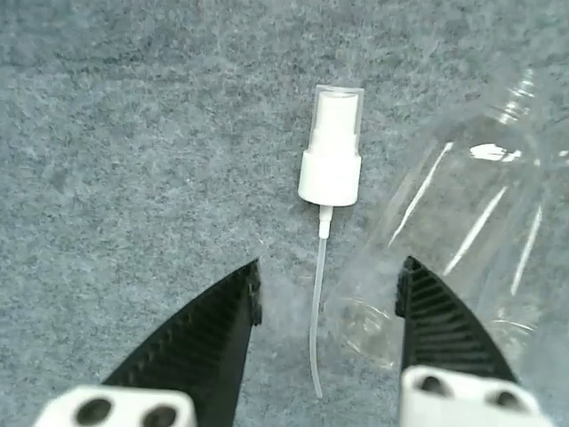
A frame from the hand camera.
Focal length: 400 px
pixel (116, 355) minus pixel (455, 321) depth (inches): 4.0
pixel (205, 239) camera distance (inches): 7.0
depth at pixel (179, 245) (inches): 6.9
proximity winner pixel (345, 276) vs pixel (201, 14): pixel (201, 14)
